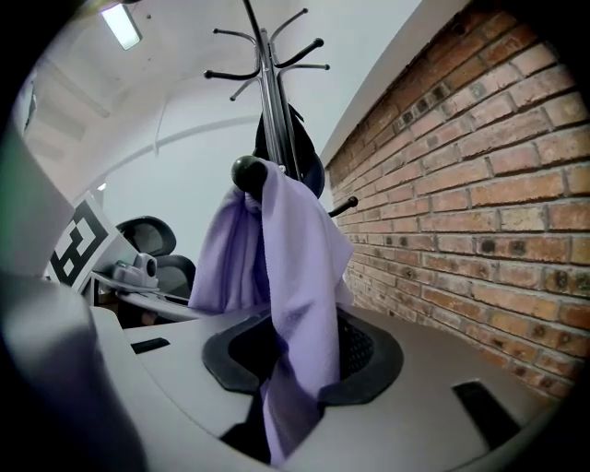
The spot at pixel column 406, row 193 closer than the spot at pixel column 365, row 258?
yes
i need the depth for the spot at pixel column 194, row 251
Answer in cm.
about 98.7 cm
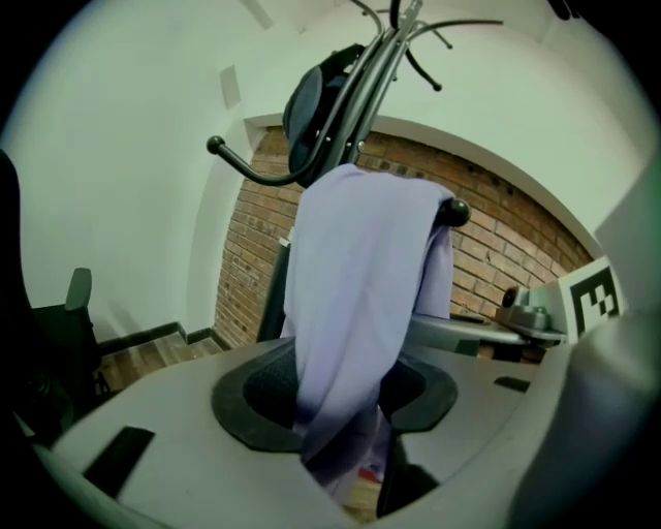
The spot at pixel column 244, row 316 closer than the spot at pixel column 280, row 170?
no
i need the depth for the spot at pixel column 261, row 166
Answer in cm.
about 70.5 cm
